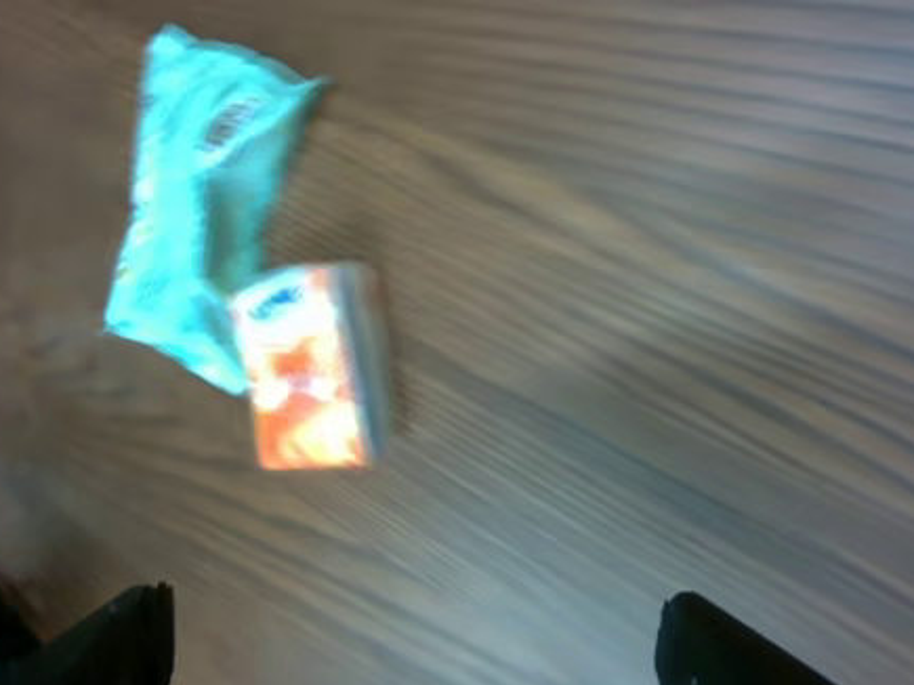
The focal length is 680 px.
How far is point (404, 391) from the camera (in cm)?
26.4
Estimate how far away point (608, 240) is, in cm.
21.6
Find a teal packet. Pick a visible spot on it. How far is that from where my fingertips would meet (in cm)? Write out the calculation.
Where the fingertips would meet: pixel (414, 625), depth ≈ 9.5 cm
Teal packet: pixel (227, 104), depth ≈ 25.3 cm
Forward = object depth - fingertip depth = 25.3 - 9.5 = 15.8 cm
Right of the fingertips ≈ -7.0 cm
Down from the fingertips ≈ -13.6 cm
Distance = √(forward² + right² + down²) = √(15.8² + (-7.0)² + (-13.6)²) = 22.0 cm
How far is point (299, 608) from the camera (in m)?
0.312
